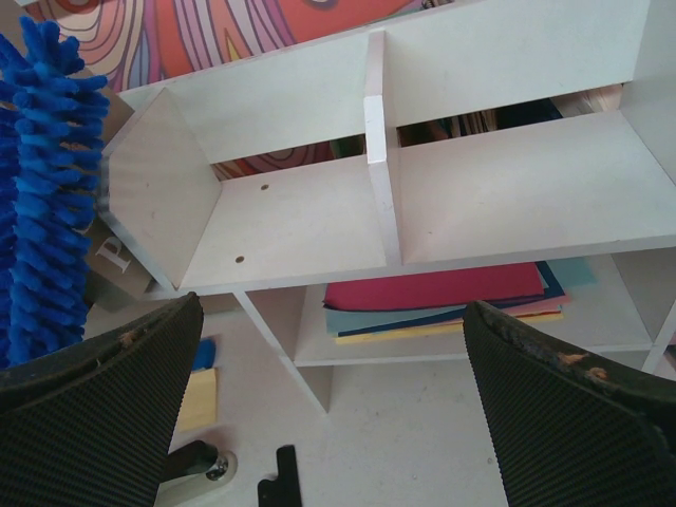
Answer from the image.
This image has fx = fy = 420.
Prompt: At what distance from the camera does pixel (73, 282) appear, in centimetres?
Response: 24.7cm

Prompt: I'd like to know the distance between pixel (354, 190) and pixel (597, 369). Use centimetres.
Response: 29.7cm

Prompt: what depth is pixel (597, 369) at
Use centimetres.
Response: 8.4cm

Prompt: Guess how far pixel (39, 262) is from the lens. Use centimetres.
Response: 22.9cm

